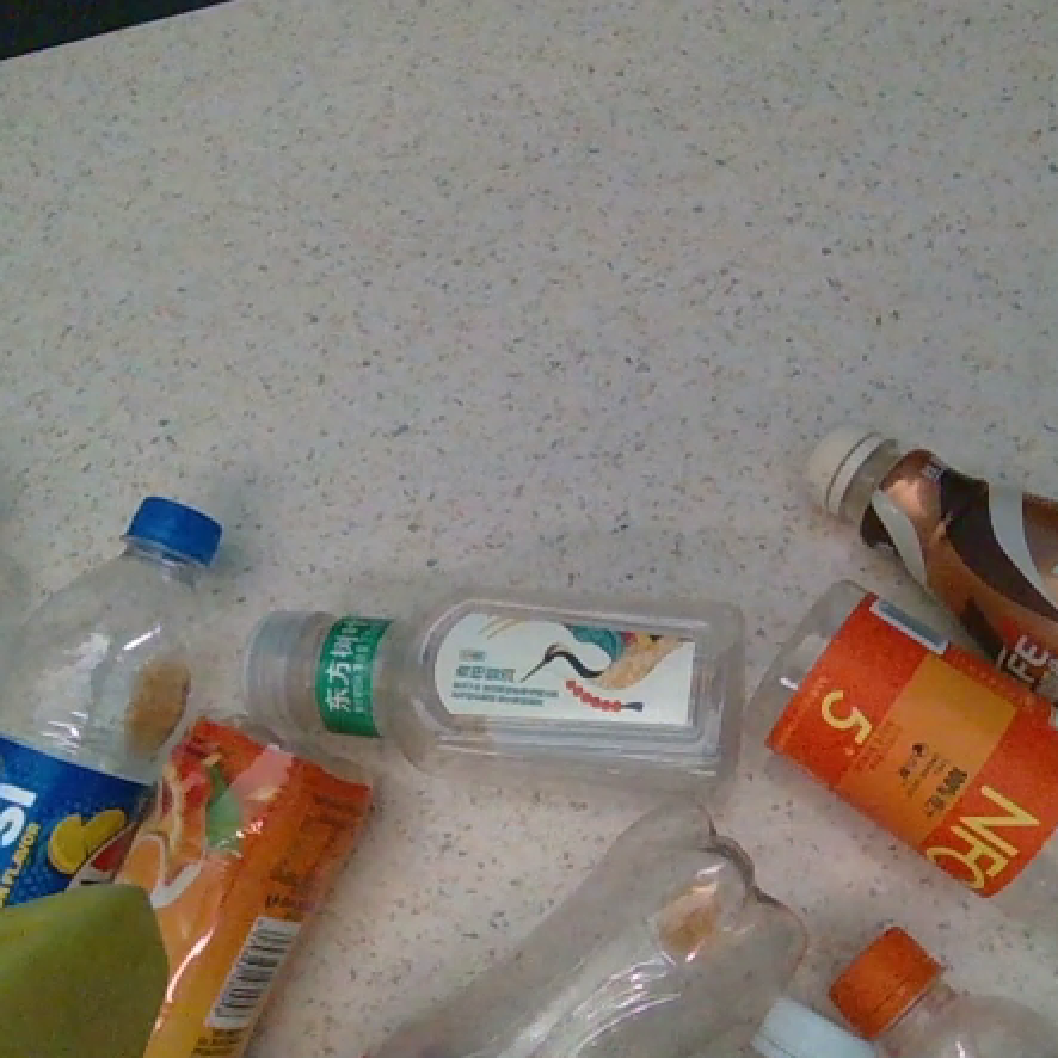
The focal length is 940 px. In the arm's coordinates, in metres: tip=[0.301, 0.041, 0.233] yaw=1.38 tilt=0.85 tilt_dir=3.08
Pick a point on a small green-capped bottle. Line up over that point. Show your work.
Small green-capped bottle: at (507, 681)
Going straight down, the gripper lands at: (706, 949)
Offset right in the picture ≈ -0.054 m
Offset up in the picture ≈ 0.074 m
Picture right, in the arm's axes = (cos(yaw), sin(yaw)) = (cos(1.38), sin(1.38)) = (0.190, 0.982)
Picture up, in the arm's axes = (-sin(yaw), cos(yaw)) = (-0.982, 0.190)
Move = offset right × picture right + offset up × picture up = -0.054 × (0.190, 0.982) + 0.074 × (-0.982, 0.190) = (-0.083, -0.039) m
Goal = tip + move = (0.301, 0.041) + (-0.083, -0.039) = (0.218, 0.002) m
Distance to move = √((-0.083)² + (-0.039)²) = 0.092 m
Lined up before the move (within 0.02 m)? 0.092 ≥ 0.02, so no
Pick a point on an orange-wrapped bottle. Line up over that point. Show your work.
Orange-wrapped bottle: at (230, 889)
Going straight down, the gripper lands at: (706, 949)
Offset right in the picture ≈ -0.136 m
Offset up in the picture ≈ 0.017 m
Picture right, in the arm's axes = (cos(yaw), sin(yaw)) = (cos(1.38), sin(1.38)) = (0.190, 0.982)
Picture up, in the arm's axes = (-sin(yaw), cos(yaw)) = (-0.982, 0.190)
Move = offset right × picture right + offset up × picture up = -0.136 × (0.190, 0.982) + 0.017 × (-0.982, 0.190) = (-0.043, -0.130) m
Goal = tip + move = (0.301, 0.041) + (-0.043, -0.130) = (0.258, -0.089) m
Distance to move = √((-0.043)² + (-0.130)²) = 0.137 m
Lined up before the move (within 0.02 m)? 0.137 ≥ 0.02, so no
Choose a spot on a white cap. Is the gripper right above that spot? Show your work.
White cap: at (813, 1047)
Going straight down, the gripper lands at: (706, 949)
Offset right in the picture ≈ 0.027 m
Offset up in the picture ≈ -0.024 m
Picture right, in the arm's axes = (cos(yaw), sin(yaw)) = (cos(1.38), sin(1.38)) = (0.190, 0.982)
Picture up, in the arm's axes = (-sin(yaw), cos(yaw)) = (-0.982, 0.190)
Move = offset right × picture right + offset up × picture up = 0.027 × (0.190, 0.982) + (-0.024) × (-0.982, 0.190) = (0.029, 0.022) m
Goal = tip + move = (0.301, 0.041) + (0.029, 0.022) = (0.330, 0.063) m
Distance to move = √(0.029² + 0.022²) = 0.036 m
Lined up (within 0.02 m)? 0.036 ≥ 0.02, so no
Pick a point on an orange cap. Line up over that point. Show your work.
Orange cap: at (884, 975)
Going straight down, the gripper lands at: (706, 949)
Offset right in the picture ≈ 0.049 m
Offset up in the picture ≈ -0.007 m
Picture right, in the arm's axes = (cos(yaw), sin(yaw)) = (cos(1.38), sin(1.38)) = (0.190, 0.982)
Picture up, in the arm's axes = (-sin(yaw), cos(yaw)) = (-0.982, 0.190)
Move = offset right × picture right + offset up × picture up = 0.049 × (0.190, 0.982) + (-0.007) × (-0.982, 0.190) = (0.016, 0.047) m
Goal = tip + move = (0.301, 0.041) + (0.016, 0.047) = (0.317, 0.088) m
Distance to move = √(0.016² + 0.047²) = 0.050 m
Lined up before the move (within 0.02 m)? 0.050 ≥ 0.02, so no
